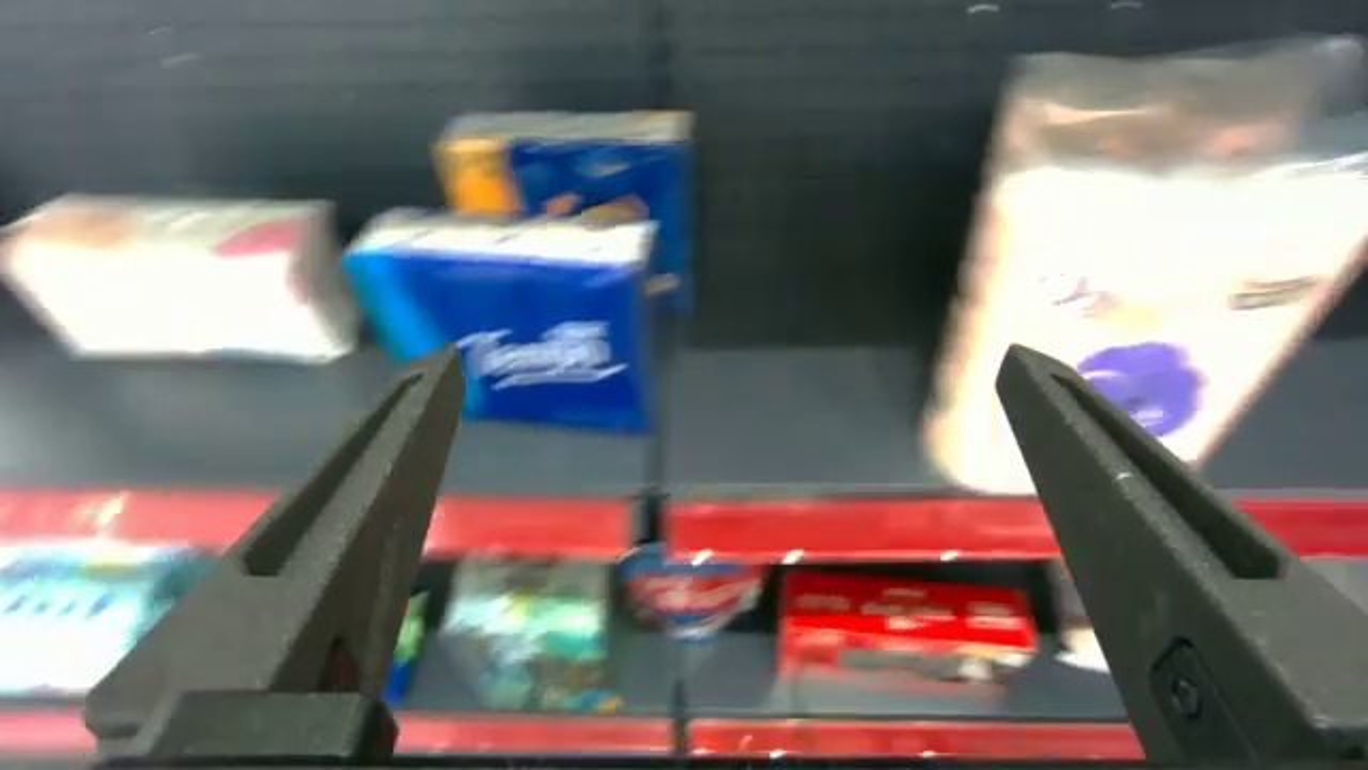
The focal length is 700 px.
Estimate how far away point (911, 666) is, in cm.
70.6
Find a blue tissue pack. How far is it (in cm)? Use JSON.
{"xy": [509, 289], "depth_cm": 39.1}
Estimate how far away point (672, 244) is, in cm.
51.1
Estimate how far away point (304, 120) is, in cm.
56.1
